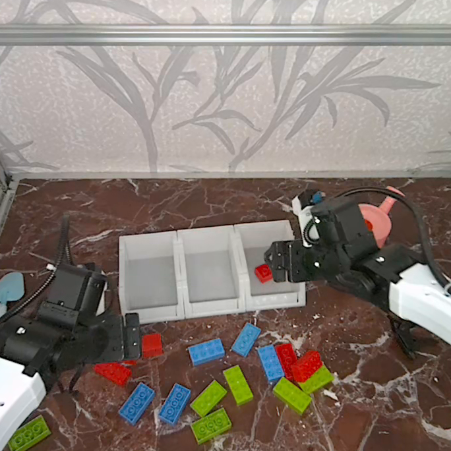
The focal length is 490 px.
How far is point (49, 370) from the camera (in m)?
0.529
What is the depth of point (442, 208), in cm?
116.5
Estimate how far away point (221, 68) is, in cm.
104.8
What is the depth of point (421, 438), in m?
0.836
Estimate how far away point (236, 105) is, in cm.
111.4
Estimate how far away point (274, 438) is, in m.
0.834
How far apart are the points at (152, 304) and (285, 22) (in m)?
0.622
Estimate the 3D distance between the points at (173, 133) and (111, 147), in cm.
16.2
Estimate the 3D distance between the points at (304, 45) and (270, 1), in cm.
12.1
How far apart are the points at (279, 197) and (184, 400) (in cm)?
54.1
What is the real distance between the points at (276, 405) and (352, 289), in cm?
34.4
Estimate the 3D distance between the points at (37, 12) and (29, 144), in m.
0.351
